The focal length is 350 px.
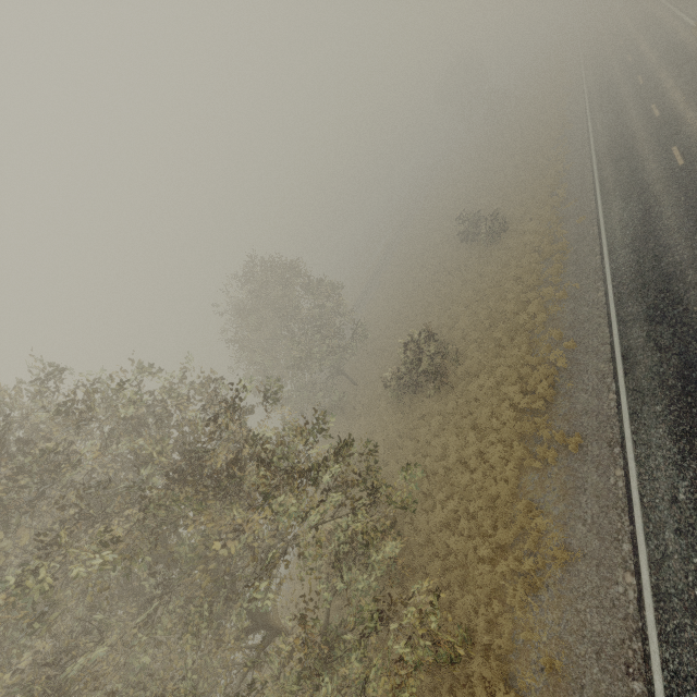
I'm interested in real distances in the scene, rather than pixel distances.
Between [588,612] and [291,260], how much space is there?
2364 centimetres

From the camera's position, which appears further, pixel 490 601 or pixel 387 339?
pixel 387 339

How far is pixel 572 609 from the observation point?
9539 mm

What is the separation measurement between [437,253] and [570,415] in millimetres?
26355

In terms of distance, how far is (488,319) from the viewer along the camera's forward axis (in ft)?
73.0

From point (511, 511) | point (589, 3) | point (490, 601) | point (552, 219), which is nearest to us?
point (490, 601)

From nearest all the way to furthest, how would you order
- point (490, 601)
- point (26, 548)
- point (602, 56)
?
1. point (26, 548)
2. point (490, 601)
3. point (602, 56)

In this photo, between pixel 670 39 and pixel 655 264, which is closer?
pixel 655 264

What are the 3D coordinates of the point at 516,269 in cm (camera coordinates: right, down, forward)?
(1084, -509, 2245)

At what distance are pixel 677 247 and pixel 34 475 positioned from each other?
2196 cm

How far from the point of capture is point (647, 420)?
35.9 feet

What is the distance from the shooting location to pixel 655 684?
24.7 ft

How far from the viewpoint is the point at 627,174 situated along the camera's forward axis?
65.5 ft

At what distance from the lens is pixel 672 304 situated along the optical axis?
12719 mm

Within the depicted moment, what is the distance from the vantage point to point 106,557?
589cm

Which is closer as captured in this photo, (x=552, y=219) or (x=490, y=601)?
(x=490, y=601)

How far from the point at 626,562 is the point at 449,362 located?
13.6 meters

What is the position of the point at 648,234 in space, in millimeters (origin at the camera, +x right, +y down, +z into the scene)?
(13607, -5161, 15805)
